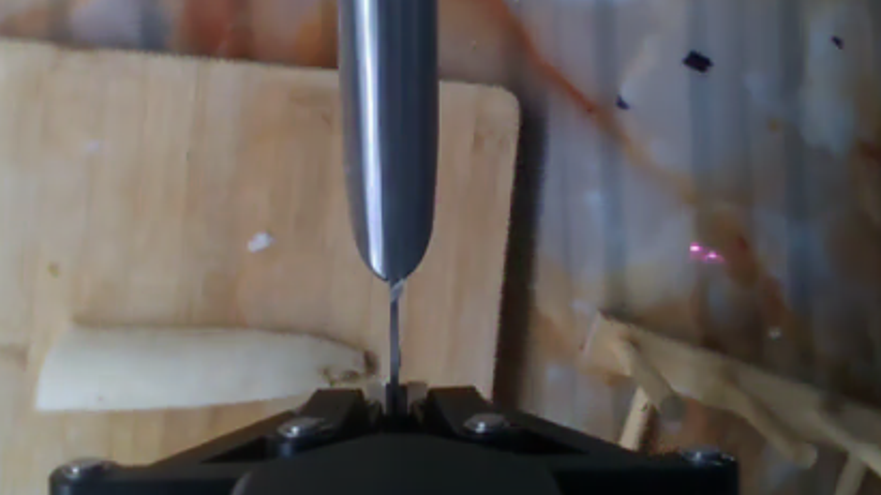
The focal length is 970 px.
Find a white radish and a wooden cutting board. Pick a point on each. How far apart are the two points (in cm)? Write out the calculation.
White radish: at (114, 369), depth: about 40.3 cm
Wooden cutting board: at (153, 161), depth: about 41.1 cm
Difference across the image: about 8.7 cm
Depth difference = 41.1 - 40.3 = 0.8 cm
Straight-line distance = sqrt(difference across the image^2 + depth difference^2) = sqrt(8.7^2 + 0.8^2) = 8.7 cm
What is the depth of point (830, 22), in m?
0.42
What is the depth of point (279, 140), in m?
0.41
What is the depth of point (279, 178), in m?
0.41
